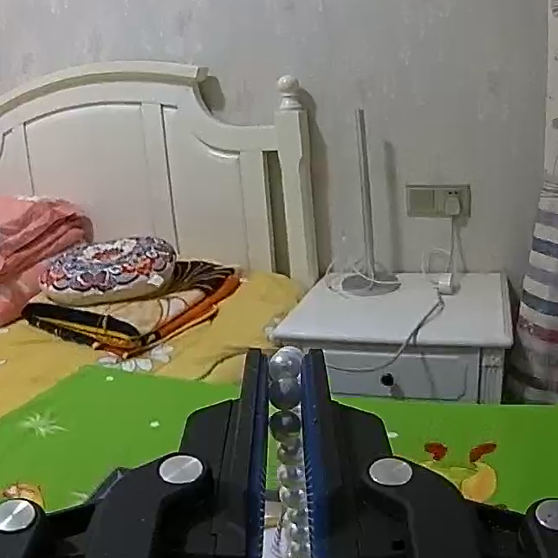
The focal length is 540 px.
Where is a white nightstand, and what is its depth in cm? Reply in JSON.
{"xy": [452, 360], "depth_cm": 106.4}
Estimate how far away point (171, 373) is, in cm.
108.7
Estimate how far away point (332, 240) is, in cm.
153.3
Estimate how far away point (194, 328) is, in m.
1.277
